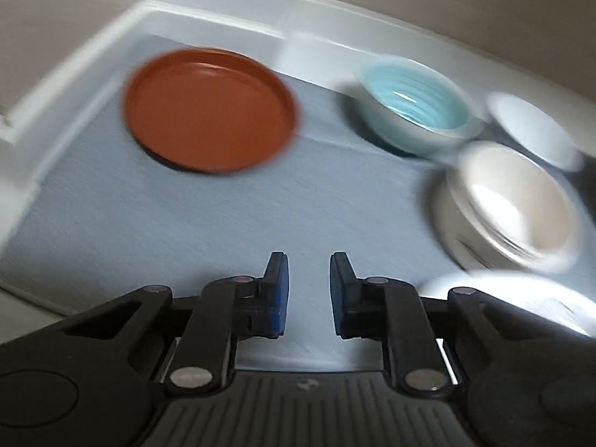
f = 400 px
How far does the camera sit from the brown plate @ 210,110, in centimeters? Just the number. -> 32.9
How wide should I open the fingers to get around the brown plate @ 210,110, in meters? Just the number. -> 0.147
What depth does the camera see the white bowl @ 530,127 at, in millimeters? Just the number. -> 411
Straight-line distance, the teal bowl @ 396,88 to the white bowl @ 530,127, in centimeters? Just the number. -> 17.0
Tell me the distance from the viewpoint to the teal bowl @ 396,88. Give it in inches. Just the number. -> 15.8
